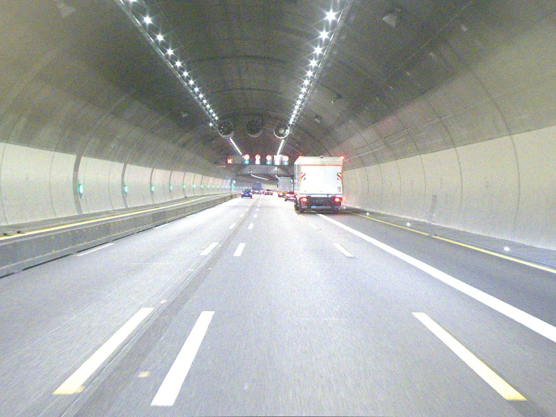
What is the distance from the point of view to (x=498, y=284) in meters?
18.9

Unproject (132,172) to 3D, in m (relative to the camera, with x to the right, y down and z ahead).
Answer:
(-9.69, -2.34, 79.22)

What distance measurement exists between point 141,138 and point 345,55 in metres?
28.7

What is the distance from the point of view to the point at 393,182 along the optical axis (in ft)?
241

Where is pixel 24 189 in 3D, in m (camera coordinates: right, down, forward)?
(-9.70, -0.72, 45.60)

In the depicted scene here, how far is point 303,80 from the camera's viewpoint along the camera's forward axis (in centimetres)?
6958

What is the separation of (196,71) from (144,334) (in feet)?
167

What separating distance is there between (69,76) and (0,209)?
6.06m

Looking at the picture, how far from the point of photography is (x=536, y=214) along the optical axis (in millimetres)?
32294

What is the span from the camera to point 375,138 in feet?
241

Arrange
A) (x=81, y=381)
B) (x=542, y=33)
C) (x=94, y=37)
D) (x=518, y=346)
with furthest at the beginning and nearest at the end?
(x=94, y=37)
(x=542, y=33)
(x=518, y=346)
(x=81, y=381)

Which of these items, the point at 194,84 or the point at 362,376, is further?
the point at 194,84

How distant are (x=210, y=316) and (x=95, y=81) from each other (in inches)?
1448

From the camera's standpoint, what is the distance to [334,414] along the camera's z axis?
319 inches

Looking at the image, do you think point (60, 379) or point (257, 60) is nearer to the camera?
point (60, 379)

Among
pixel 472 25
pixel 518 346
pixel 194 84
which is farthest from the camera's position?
pixel 194 84

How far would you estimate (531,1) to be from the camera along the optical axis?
24402mm

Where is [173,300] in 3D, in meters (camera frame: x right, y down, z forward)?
(-1.37, 1.20, 15.60)

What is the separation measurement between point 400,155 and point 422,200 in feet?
25.6

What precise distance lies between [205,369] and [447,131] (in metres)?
37.0

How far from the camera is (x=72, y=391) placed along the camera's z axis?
881cm

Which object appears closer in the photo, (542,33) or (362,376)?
(362,376)

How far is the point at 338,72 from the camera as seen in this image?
191 ft
